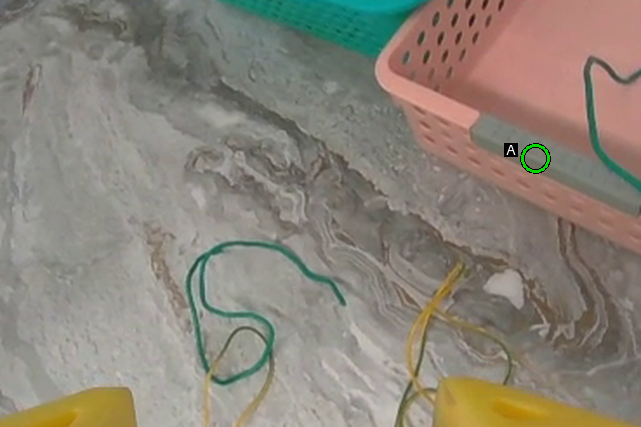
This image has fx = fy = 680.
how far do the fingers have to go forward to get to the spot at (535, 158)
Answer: roughly 199 mm
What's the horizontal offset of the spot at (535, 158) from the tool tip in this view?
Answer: right 114 mm
